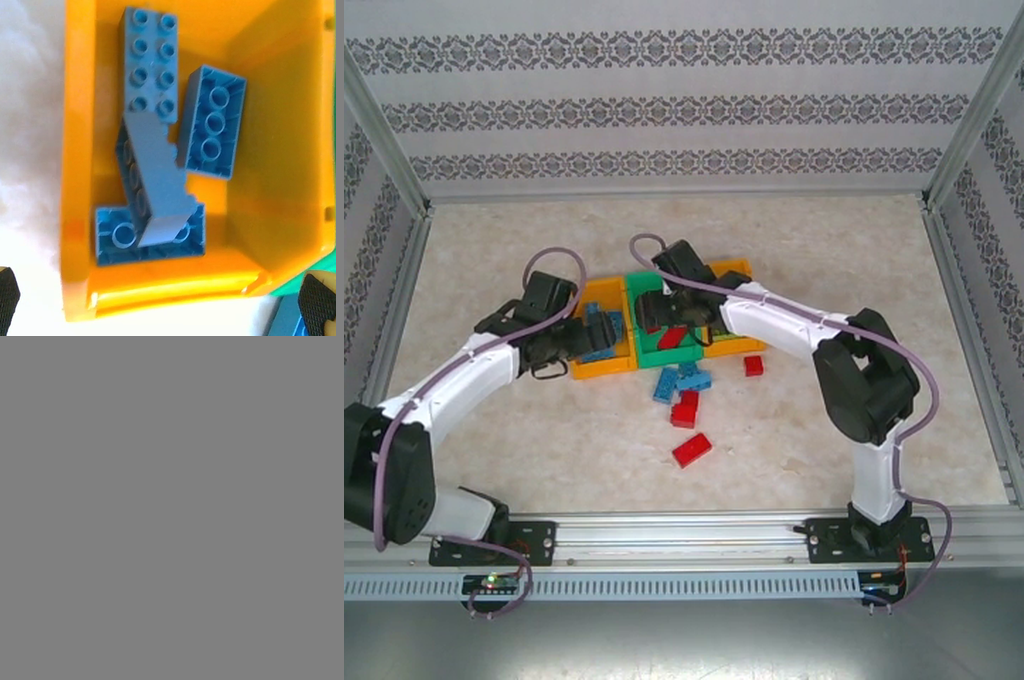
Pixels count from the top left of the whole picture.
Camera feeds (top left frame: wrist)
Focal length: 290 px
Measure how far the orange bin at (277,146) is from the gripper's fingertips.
10.2 centimeters
